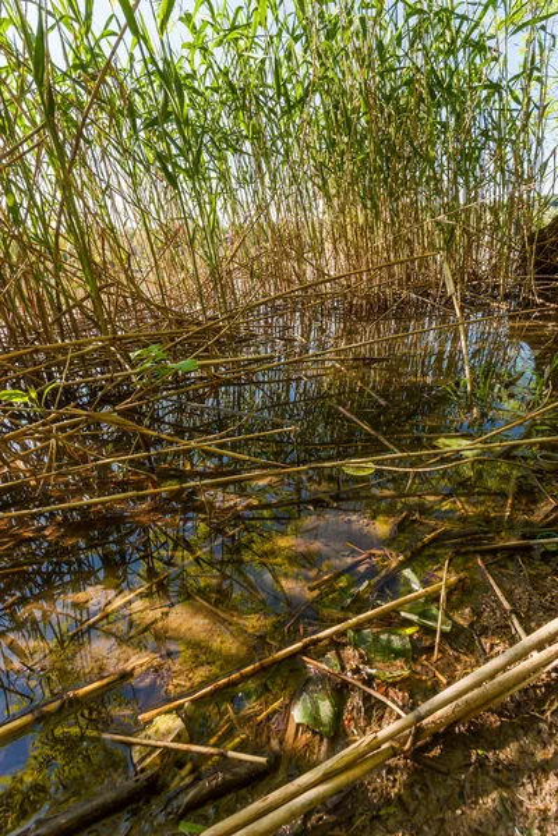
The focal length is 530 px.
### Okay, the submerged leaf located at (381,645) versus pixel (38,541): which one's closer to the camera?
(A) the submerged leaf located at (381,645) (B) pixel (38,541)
A

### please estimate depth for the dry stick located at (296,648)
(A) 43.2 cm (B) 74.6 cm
B

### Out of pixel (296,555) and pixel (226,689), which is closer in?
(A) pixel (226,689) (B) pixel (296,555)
A

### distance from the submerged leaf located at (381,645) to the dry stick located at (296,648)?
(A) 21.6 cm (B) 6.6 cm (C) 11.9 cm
C

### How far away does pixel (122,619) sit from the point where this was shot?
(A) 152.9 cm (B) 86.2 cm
B

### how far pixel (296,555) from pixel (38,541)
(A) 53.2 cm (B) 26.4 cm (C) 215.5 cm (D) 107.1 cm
A

